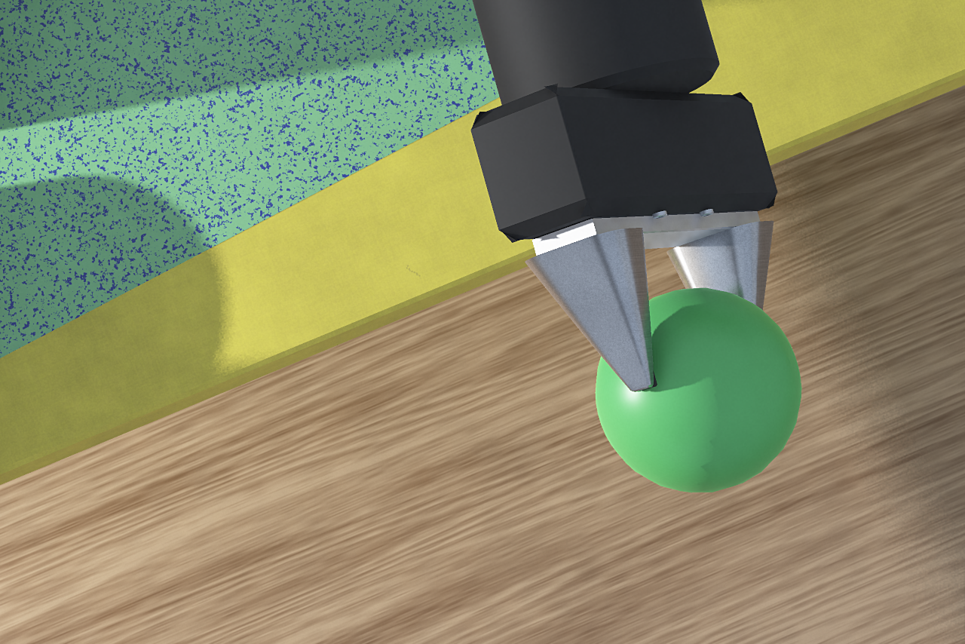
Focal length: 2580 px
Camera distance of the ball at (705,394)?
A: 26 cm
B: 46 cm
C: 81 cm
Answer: C
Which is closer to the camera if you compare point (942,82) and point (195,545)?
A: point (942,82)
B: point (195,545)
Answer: A
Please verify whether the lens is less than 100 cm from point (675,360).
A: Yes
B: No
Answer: A
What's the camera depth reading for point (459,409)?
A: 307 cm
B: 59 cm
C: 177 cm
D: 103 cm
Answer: C
